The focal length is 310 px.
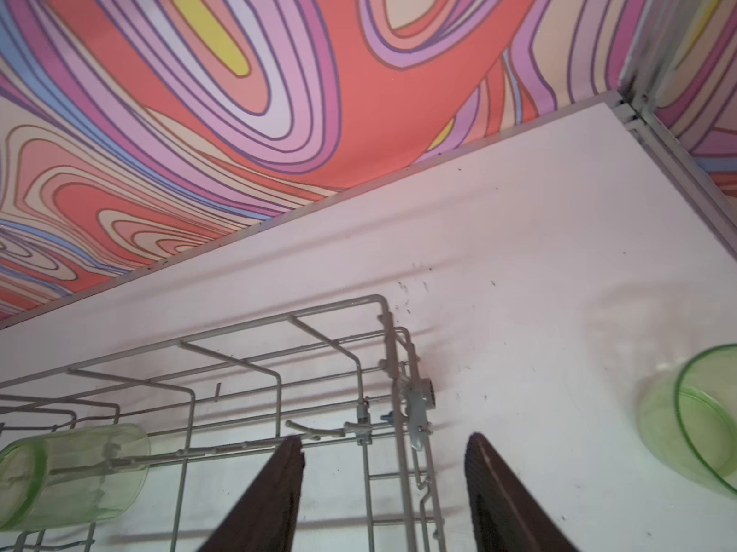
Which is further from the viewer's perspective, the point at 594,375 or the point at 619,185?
the point at 619,185

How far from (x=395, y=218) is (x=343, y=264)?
90 millimetres

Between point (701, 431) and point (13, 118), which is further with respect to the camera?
point (13, 118)

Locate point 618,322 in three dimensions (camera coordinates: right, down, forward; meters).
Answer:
(0.234, 0.041, 0.280)

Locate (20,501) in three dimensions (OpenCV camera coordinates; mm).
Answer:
(-276, 168, 254)

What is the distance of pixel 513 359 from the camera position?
296 mm

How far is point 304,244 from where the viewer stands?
450 millimetres

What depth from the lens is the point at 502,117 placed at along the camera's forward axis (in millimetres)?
421

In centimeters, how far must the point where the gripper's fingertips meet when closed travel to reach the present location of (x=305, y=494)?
26.9

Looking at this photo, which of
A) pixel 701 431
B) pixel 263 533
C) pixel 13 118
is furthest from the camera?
pixel 13 118

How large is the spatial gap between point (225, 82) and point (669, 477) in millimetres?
535

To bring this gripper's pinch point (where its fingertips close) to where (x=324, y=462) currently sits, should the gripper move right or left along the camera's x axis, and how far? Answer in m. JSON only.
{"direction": "left", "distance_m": 0.046}

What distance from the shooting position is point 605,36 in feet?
1.157

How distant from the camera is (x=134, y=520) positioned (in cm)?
35.6

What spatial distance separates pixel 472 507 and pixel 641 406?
0.819 ft

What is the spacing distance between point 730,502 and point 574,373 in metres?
0.116

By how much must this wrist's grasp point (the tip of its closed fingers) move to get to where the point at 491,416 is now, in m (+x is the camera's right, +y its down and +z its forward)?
(0.112, 0.072, 0.188)

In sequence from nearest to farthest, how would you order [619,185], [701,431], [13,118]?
[701,431] → [619,185] → [13,118]

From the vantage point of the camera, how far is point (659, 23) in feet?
1.097

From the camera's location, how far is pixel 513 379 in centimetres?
28.9

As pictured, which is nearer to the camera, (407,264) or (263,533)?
(263,533)

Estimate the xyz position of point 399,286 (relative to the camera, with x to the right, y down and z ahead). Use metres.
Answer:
(0.037, 0.012, 0.371)

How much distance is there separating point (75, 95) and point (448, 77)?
41.8 cm

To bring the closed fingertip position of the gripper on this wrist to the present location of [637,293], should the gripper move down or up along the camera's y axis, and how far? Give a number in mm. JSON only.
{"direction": "up", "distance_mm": 35}

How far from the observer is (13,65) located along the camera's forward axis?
316 millimetres

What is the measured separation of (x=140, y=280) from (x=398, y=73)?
0.511 metres

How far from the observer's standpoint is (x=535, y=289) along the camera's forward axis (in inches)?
12.46
